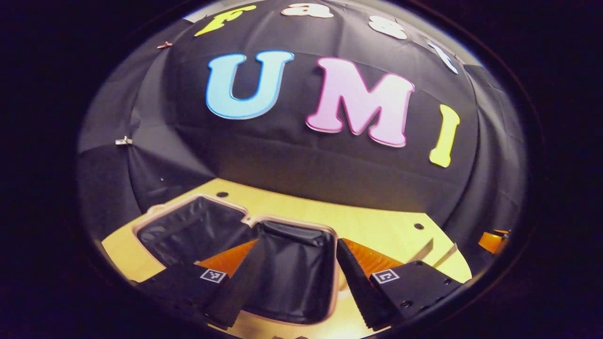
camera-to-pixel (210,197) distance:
42.5 centimetres
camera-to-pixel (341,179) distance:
53.5 centimetres
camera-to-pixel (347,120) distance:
43.0 centimetres
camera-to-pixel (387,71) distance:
32.5 centimetres
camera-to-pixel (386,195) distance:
52.8 centimetres
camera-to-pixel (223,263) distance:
8.6 centimetres
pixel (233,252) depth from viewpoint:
11.1 centimetres
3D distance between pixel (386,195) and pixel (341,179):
20.4 centimetres
